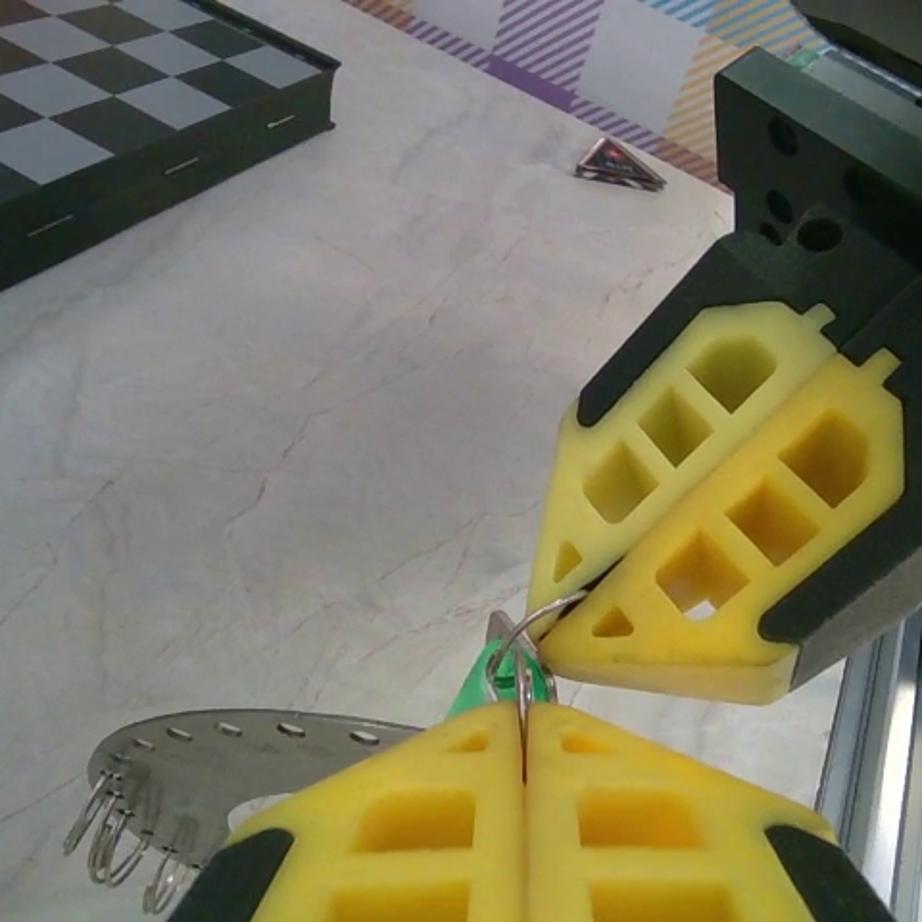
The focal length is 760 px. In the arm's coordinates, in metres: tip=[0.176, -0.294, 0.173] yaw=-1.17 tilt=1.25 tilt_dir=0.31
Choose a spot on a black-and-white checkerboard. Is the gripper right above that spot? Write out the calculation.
Black-and-white checkerboard: at (37, 91)
Spot straight below the gripper: below the image
Offset right in the image ≈ -0.214 m
Offset up in the image ≈ 0.341 m
Image right, in the arm's axes = (cos(yaw), sin(yaw)) = (cos(-1.17), sin(-1.17)) = (0.390, -0.921)
Image up, in the arm's axes = (-sin(yaw), cos(yaw)) = (0.921, 0.390)
Move = offset right × image right + offset up × image up = -0.214 × (0.390, -0.921) + 0.341 × (0.921, 0.390) = (0.231, 0.330) m
New position = tip + move = (0.176, -0.294) + (0.231, 0.330) = (0.407, 0.036) m
Distance to move = √(0.231² + 0.330²) = 0.403 m
Lined up (within 0.02 m)? 0.403 ≥ 0.02, so no
